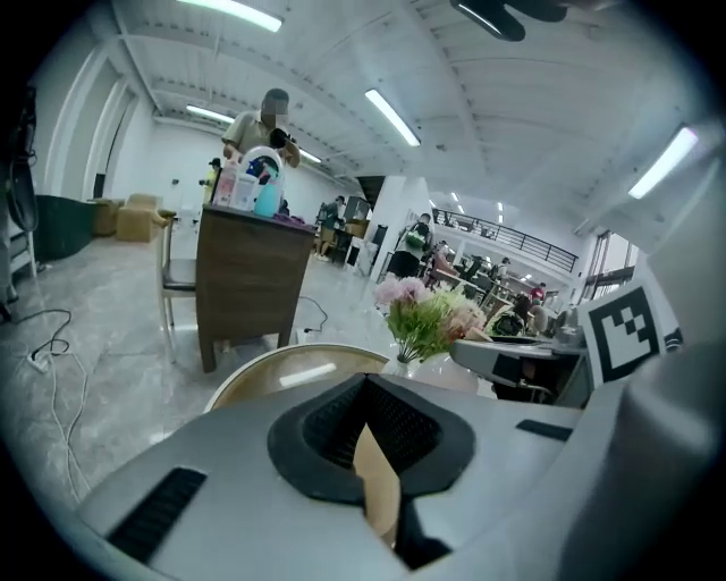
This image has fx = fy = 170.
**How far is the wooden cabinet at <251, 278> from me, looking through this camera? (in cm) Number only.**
62.2

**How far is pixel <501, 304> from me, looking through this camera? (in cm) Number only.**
208.3

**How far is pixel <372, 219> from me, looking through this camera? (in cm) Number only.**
415.3

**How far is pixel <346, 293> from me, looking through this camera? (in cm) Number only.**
240.3

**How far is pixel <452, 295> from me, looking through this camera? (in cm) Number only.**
28.0

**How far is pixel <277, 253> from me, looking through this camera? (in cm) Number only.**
65.9

